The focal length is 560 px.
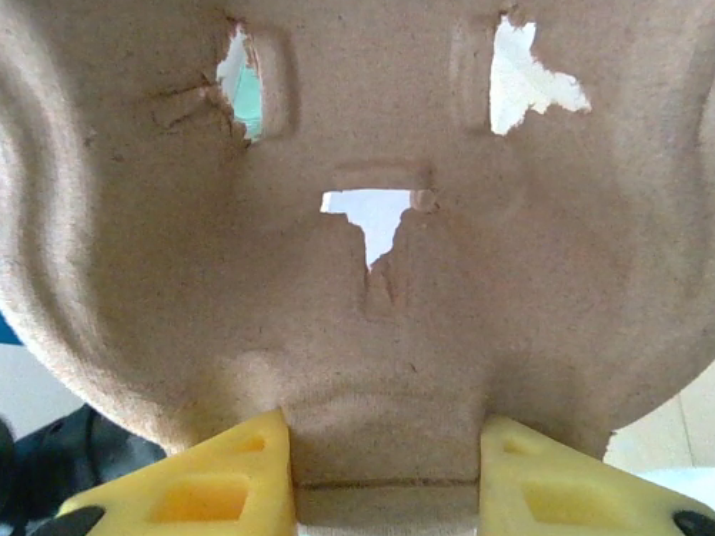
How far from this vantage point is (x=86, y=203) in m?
0.074

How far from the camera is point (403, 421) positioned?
0.273 feet

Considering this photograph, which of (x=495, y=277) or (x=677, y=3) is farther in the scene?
(x=495, y=277)

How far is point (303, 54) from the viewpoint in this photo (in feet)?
0.327

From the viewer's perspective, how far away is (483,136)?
104mm

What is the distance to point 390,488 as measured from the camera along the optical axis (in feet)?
0.288

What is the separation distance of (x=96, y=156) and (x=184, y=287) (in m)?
0.026

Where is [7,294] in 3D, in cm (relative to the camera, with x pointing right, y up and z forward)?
(-4.6, -0.3, 7.5)

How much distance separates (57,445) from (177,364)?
176 millimetres

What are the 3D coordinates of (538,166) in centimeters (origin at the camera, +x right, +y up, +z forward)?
(3.2, 1.8, 9.6)

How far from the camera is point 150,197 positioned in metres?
0.083

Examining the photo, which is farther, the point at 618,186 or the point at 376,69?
the point at 376,69

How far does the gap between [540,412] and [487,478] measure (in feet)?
0.066

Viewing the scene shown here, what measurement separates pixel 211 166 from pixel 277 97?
0.017 metres

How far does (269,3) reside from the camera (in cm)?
9.5

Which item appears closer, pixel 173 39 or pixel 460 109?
pixel 173 39

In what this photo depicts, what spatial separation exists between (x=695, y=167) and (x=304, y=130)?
65mm

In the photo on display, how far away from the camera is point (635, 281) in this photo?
7.9 centimetres

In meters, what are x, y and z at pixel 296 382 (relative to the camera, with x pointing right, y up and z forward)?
(-0.009, -0.017, 0.085)

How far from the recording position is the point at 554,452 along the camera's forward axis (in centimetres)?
7.8
